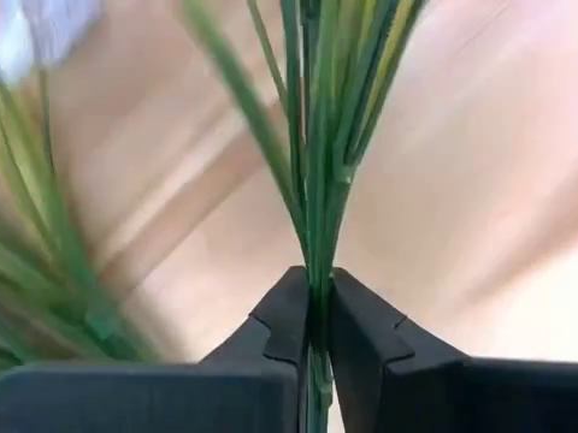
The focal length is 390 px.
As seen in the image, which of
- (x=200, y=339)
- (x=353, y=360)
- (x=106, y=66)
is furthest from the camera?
(x=200, y=339)

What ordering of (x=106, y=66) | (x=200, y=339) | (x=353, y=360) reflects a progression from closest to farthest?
(x=353, y=360)
(x=106, y=66)
(x=200, y=339)

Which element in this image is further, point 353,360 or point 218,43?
point 218,43

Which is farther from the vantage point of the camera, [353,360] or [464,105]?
[464,105]

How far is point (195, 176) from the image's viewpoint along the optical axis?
0.14 m

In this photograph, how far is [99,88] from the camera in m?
0.13

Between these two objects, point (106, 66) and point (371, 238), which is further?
point (371, 238)

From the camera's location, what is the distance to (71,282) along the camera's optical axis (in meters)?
0.14

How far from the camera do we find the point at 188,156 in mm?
136

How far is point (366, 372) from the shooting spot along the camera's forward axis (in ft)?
0.22

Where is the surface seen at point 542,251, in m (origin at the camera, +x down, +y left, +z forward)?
(0.015, -0.105, 0.162)

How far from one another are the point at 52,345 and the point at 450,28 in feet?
0.61

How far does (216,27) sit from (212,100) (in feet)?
0.08

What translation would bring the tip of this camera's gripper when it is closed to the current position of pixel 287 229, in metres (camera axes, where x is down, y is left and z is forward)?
(-0.015, 0.009, 0.037)

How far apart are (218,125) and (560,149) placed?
5.21 inches

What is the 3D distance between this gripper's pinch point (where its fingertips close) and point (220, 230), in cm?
4.9

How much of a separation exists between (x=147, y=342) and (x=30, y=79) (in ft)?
0.33

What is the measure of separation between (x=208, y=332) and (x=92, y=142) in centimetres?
8.1

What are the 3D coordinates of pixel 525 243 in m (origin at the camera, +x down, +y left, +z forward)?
(0.011, -0.097, 0.160)

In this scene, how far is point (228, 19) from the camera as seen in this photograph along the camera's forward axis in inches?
5.07

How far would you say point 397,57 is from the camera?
138 millimetres

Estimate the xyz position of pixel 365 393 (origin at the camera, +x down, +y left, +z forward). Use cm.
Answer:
(3.1, -1.3, 6.8)

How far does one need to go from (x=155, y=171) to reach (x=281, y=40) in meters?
0.06

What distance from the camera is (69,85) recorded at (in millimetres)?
127

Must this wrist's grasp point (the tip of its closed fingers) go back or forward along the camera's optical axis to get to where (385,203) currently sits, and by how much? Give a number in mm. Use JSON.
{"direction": "forward", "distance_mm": 39}

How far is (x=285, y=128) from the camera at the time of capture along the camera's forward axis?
13.8 centimetres

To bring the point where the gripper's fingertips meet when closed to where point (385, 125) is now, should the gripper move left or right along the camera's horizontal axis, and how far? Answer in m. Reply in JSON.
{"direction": "right", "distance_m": 0.027}
